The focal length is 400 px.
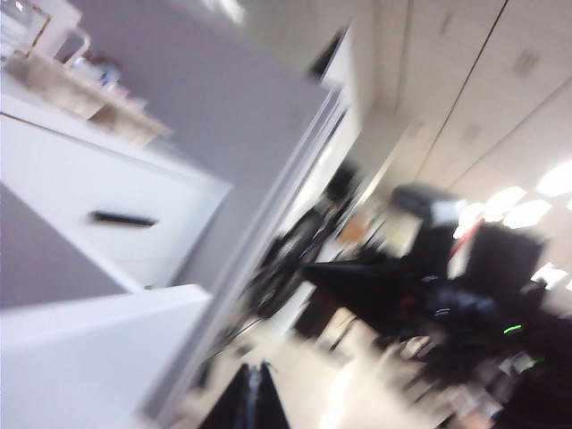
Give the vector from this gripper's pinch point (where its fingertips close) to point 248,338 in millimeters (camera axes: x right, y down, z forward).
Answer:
(-351, 950, 3171)

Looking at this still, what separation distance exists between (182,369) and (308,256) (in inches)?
21.63

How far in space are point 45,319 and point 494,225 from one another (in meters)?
0.344

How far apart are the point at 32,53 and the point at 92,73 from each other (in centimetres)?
25.8

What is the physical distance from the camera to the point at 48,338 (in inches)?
6.27

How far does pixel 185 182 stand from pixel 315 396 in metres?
2.599

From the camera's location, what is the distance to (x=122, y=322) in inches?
8.06

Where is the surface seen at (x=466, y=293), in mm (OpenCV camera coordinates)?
(146, 66, 346)

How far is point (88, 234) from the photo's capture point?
24.63 inches

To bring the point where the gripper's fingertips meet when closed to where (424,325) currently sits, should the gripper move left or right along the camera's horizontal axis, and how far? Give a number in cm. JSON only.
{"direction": "right", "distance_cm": 11.3}

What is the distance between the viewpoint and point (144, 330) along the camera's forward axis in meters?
0.233

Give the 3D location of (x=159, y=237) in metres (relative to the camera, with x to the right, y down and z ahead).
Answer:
(-0.269, 0.044, 0.814)

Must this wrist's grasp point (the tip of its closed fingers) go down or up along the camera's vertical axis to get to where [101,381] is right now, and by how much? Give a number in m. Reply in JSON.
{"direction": "down", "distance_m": 0.053}

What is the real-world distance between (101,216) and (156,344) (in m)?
0.414

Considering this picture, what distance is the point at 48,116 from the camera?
17.70 inches

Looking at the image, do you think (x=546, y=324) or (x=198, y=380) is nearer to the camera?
(x=546, y=324)

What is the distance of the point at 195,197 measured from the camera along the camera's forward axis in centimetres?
84.7

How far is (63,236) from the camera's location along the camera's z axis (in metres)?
0.303

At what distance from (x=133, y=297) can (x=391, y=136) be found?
4431mm

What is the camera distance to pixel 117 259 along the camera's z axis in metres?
0.732

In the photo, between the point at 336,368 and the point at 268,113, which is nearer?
the point at 268,113

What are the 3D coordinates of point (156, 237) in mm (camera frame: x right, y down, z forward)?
(-272, 43, 807)

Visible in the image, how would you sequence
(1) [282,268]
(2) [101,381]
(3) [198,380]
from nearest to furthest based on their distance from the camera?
(2) [101,381] → (1) [282,268] → (3) [198,380]

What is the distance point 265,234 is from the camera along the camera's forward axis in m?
0.955

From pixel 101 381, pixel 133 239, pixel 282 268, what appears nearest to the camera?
pixel 101 381

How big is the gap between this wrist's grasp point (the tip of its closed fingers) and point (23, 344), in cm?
10.4

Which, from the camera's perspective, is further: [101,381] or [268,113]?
[268,113]
